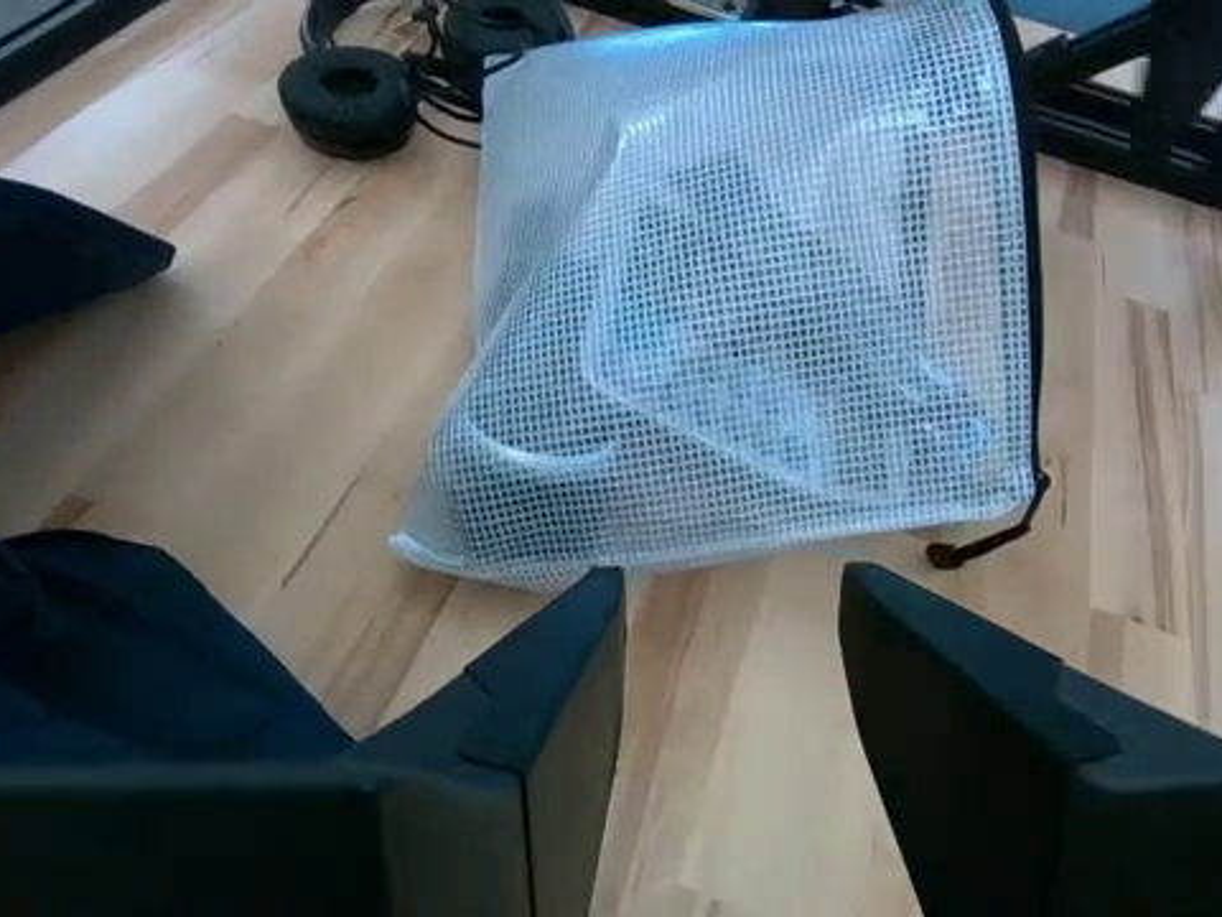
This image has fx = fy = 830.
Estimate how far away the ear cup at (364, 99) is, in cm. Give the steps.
Physical size ≈ 6.3 cm
Edge pixels: (288, 114), (408, 91)
Size in the image = √((408 − 288)² + (114 − 91)²) = 122 px
Depth = focal length × physical size ÷ size in the image = 830 × 6.3 ÷ 122 = 42.9 cm
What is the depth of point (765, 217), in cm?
27.5
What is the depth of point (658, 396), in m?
0.271
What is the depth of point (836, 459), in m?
0.273
